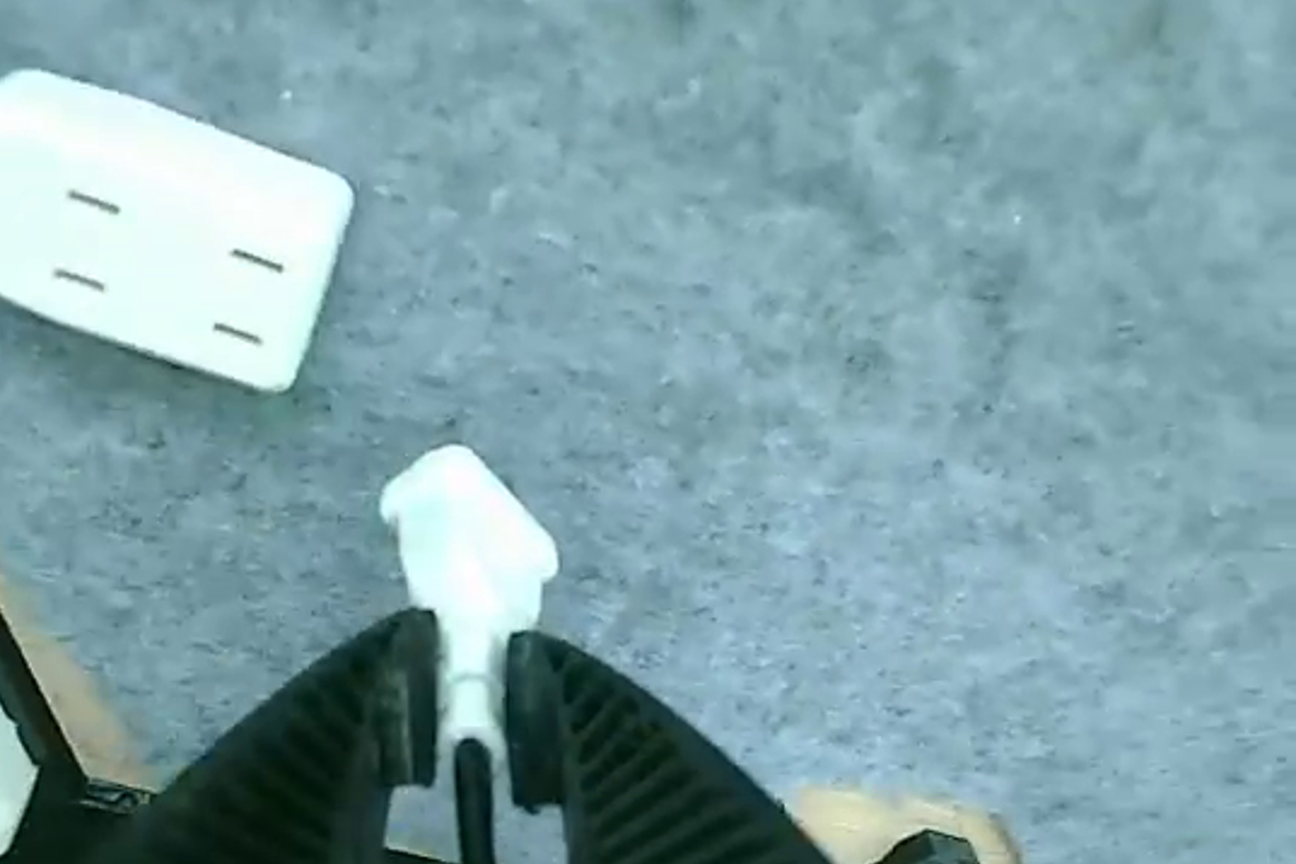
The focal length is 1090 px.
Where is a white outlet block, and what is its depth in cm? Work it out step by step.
Location: (141, 232)
Edges: (81, 328), (157, 104)
Apparent size = √((157 - 81)² + (328 - 104)²) = 237 px
Physical size ≈ 3.2 cm
Depth = focal length × physical size / apparent size = 1090 × 3.2 / 237 = 14.7 cm
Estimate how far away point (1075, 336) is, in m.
0.181
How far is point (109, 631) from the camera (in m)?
0.205
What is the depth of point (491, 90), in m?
0.153
